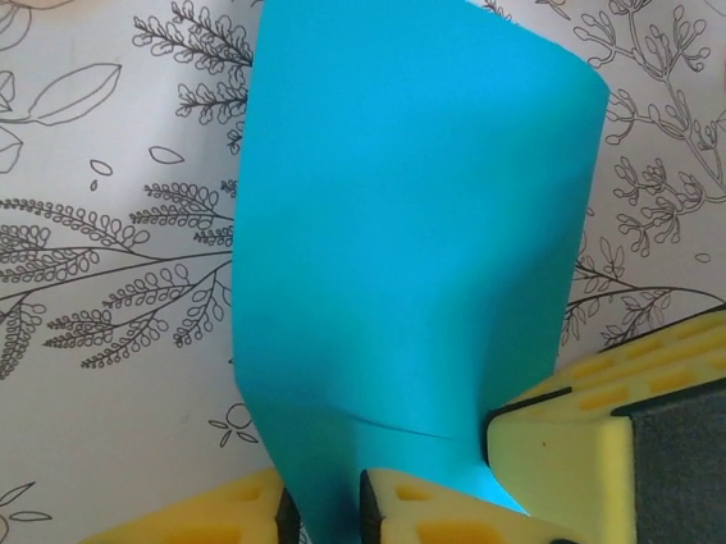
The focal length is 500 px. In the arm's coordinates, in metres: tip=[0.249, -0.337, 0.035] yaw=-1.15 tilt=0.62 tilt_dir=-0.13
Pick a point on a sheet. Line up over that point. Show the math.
Sheet: pixel (419, 256)
Spot straight below the gripper: (311, 475)
Offset right in the image ≈ 0.028 m
Offset up in the image ≈ 0.048 m
Image right, in the arm's axes = (cos(yaw), sin(yaw)) = (cos(-1.15), sin(-1.15)) = (0.408, -0.913)
Image up, in the arm's axes = (-sin(yaw), cos(yaw)) = (0.913, 0.408)
Move = offset right × image right + offset up × image up = 0.028 × (0.408, -0.913) + 0.048 × (0.913, 0.408) = (0.055, -0.006) m
Goal = tip + move = (0.249, -0.337) + (0.055, -0.006) = (0.304, -0.343) m
Length of the move = √(0.055² + (-0.006)²) = 0.055 m
Lined up already (within 0.02 m)? 0.055 ≥ 0.02, so no
